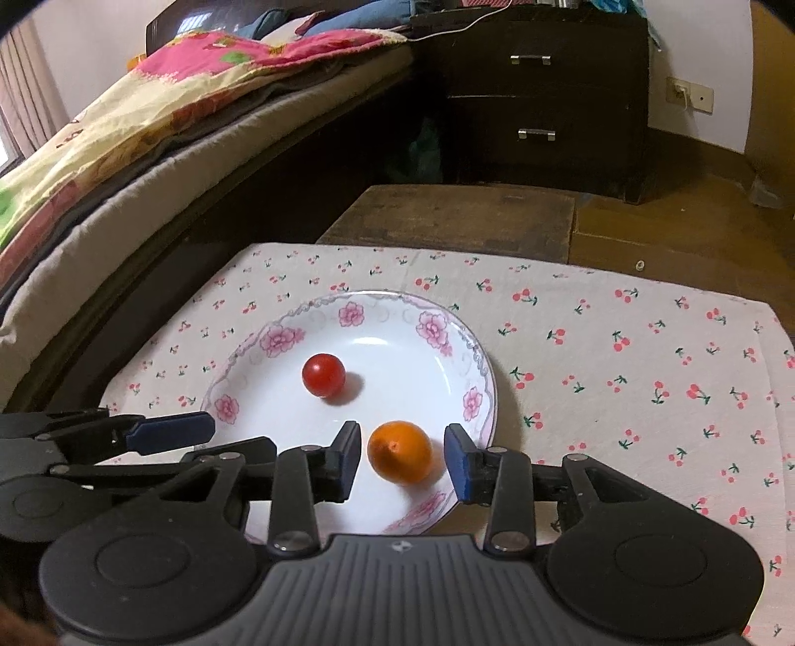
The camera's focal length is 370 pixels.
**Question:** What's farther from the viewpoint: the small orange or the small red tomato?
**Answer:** The small red tomato.

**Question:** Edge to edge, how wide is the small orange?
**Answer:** 32 millimetres.

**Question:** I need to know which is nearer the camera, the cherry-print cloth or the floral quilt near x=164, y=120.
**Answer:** The cherry-print cloth.

